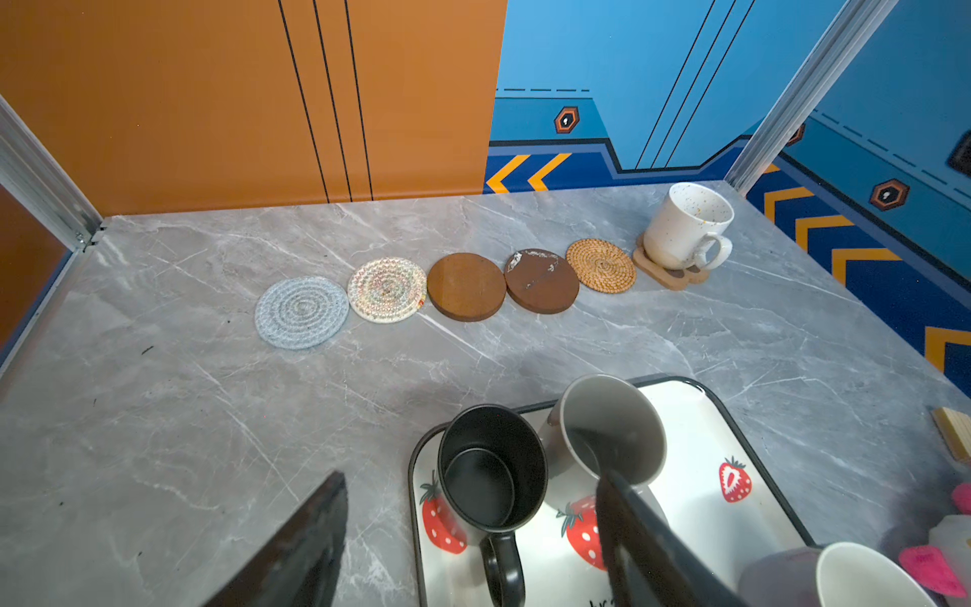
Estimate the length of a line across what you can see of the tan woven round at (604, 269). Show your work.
Physical span ~ 10.5 cm
Edges: (577, 241), (625, 290)
Apparent span = sqrt((625 - 577)**2 + (290 - 241)**2) = 69 px
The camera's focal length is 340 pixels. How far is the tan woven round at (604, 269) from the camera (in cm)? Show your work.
Distance = focal length * physical span / apparent span = 340 * 10.5 / 69 = 51.7 cm
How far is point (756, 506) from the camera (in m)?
0.34
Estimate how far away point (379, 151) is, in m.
0.54
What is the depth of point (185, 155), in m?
0.48
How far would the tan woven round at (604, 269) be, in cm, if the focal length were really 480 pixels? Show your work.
Distance = focal length * physical span / apparent span = 480 * 10.5 / 69 = 73.0 cm
